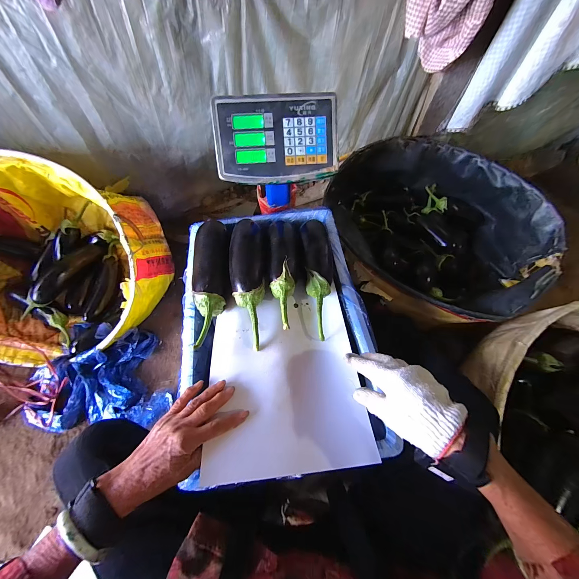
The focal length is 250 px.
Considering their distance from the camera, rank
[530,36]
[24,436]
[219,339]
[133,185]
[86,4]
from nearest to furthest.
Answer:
1. [219,339]
2. [86,4]
3. [530,36]
4. [24,436]
5. [133,185]

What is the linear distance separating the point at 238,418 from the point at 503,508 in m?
0.30

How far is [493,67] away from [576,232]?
96.0cm

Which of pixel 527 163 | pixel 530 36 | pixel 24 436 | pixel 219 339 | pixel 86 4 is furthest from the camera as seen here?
pixel 527 163

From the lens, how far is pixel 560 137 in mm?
1128

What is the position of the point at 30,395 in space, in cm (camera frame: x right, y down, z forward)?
(-68.3, 28.0, 66.5)

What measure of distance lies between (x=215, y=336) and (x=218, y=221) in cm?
27.3

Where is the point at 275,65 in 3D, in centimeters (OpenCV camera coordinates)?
(-3.5, -57.6, 65.0)

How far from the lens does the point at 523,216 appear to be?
29.70 inches

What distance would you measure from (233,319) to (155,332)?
45.0 centimetres

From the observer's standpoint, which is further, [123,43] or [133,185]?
[133,185]

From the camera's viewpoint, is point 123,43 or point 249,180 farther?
point 123,43

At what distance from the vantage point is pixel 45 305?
710mm

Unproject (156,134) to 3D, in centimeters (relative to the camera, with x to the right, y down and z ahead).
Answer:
(-38.4, -44.7, 72.7)

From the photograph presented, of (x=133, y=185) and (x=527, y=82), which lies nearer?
(x=527, y=82)

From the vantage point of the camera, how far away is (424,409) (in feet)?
0.94

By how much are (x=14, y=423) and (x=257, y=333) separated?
0.73 meters

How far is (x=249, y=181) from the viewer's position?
507mm

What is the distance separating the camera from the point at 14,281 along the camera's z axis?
810mm

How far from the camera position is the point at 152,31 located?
0.55m

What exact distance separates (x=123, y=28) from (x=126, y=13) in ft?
0.09

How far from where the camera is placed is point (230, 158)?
489 millimetres

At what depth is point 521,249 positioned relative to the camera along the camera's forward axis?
2.401ft
